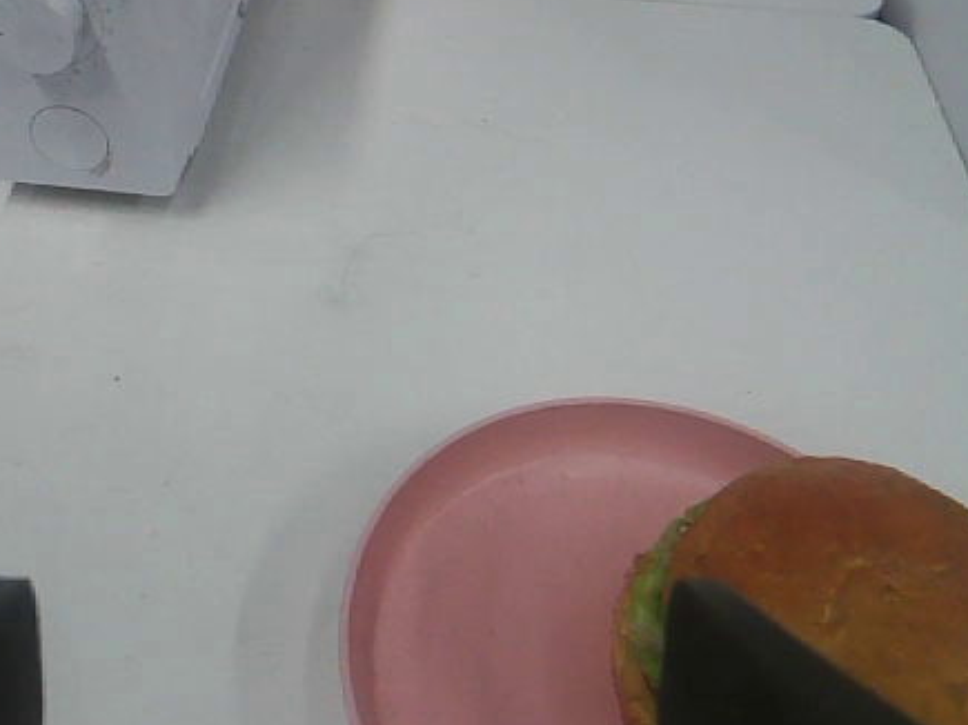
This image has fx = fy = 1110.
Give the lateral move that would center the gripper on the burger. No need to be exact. right 14 centimeters
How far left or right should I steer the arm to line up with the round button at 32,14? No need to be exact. left 12 centimeters
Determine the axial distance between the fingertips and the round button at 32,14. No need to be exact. 36 centimeters
